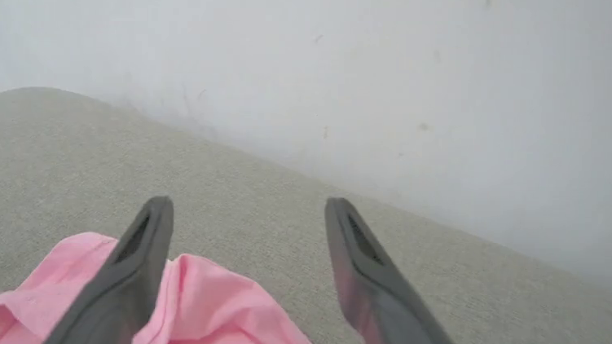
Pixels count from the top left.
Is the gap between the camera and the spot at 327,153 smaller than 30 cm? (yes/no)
No.
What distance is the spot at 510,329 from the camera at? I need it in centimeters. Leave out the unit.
31.4
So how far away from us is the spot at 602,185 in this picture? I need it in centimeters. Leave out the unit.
46.6
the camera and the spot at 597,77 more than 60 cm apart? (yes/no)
No.
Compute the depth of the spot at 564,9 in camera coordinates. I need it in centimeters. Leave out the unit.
39.4
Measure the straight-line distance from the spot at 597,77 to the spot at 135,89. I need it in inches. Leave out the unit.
25.5
